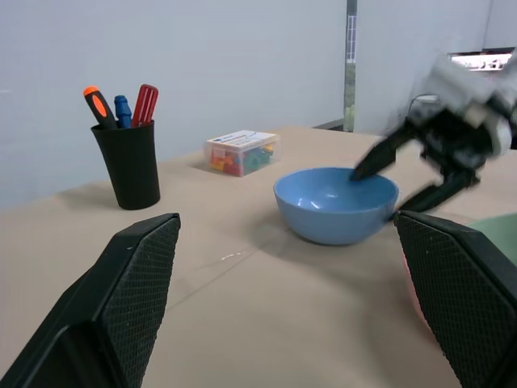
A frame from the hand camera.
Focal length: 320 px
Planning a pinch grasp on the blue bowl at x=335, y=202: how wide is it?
120 mm
